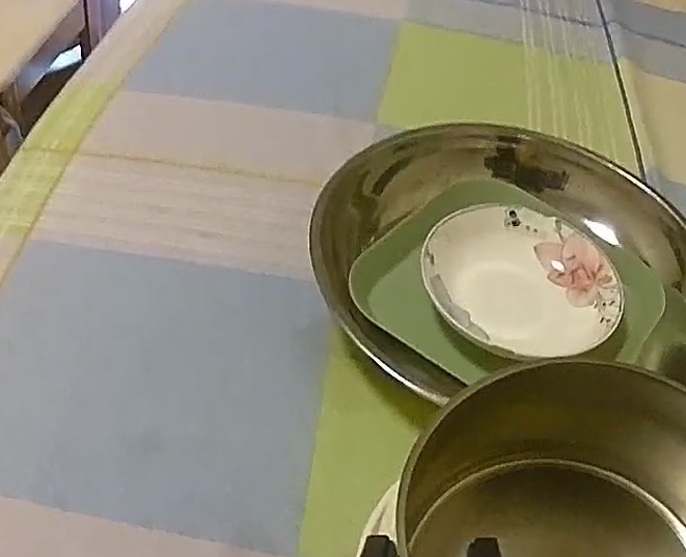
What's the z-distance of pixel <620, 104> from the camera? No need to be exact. I'd estimate 55 centimetres.
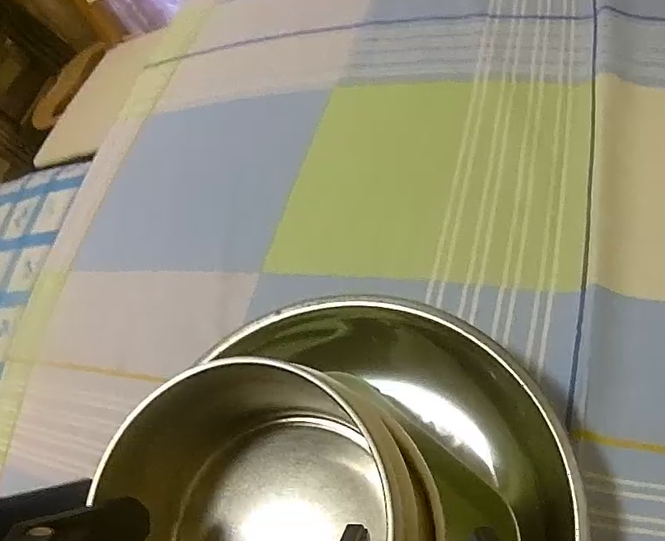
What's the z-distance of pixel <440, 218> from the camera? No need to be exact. I'd estimate 33 centimetres.
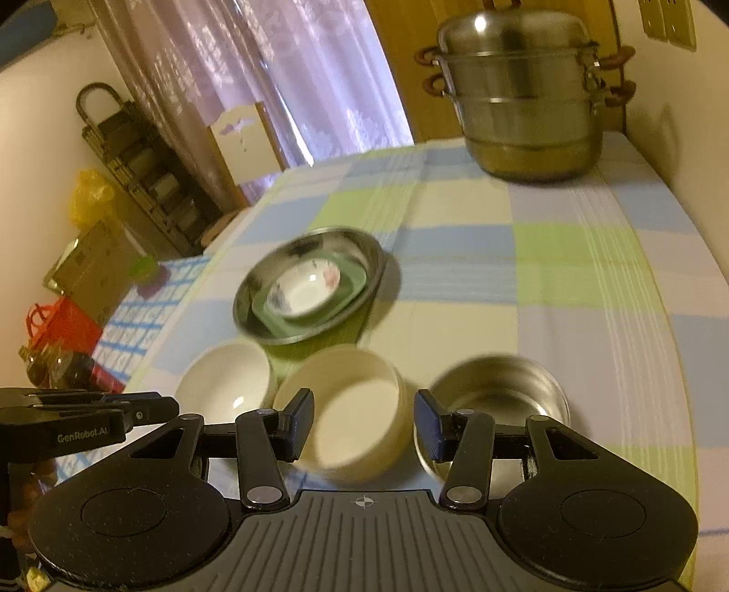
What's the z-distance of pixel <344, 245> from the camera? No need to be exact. I'd estimate 48 centimetres.
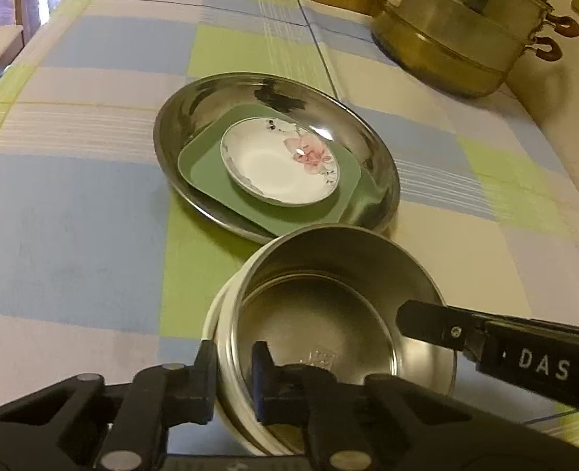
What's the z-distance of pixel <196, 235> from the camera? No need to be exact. I'd estimate 28 centimetres.
